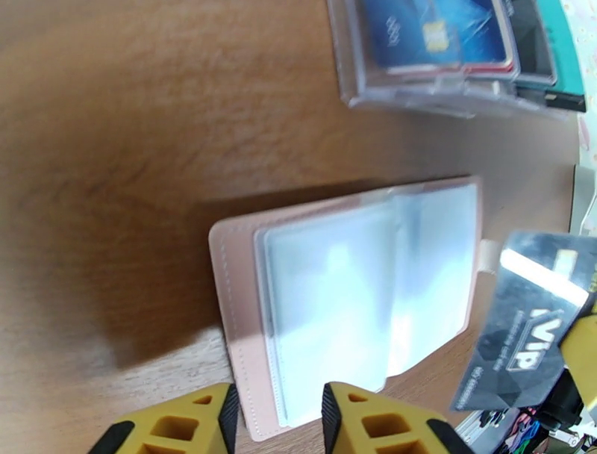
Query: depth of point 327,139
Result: About 4.4 inches.
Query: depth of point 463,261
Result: About 6.5 inches.
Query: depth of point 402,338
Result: About 6.0 inches.
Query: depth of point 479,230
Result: About 6.8 inches.
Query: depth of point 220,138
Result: About 3.8 inches.
